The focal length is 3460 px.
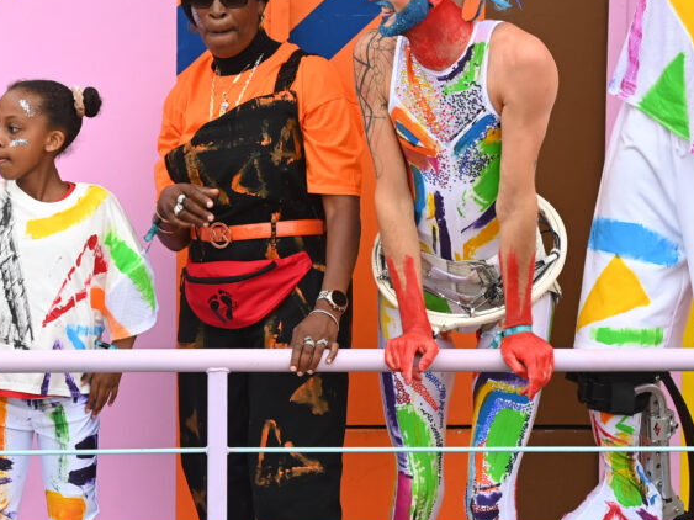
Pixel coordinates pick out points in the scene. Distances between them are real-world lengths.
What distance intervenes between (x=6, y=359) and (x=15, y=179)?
117 centimetres

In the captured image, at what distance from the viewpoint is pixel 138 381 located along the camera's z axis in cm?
929

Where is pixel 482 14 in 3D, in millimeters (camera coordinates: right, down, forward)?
(326, -592, 8345)

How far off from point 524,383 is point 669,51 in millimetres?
889

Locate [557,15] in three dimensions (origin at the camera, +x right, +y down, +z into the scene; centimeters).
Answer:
(57, -66, 934)

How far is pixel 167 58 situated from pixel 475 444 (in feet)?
5.87

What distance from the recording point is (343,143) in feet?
26.7

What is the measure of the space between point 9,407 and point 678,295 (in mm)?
1604

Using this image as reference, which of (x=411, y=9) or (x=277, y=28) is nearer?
(x=411, y=9)

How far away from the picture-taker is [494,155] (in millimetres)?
7761

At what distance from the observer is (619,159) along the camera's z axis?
822 centimetres

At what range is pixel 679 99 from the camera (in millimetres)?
8031

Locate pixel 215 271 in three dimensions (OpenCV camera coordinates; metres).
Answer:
(-0.31, 0.03, 8.14)

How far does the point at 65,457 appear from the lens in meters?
8.19

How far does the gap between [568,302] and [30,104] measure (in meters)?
1.85

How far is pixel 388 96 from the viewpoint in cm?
787

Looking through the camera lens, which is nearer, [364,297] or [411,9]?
[411,9]

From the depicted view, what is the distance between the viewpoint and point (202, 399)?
328 inches

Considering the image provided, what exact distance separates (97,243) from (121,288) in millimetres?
129

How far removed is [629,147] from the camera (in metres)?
8.18
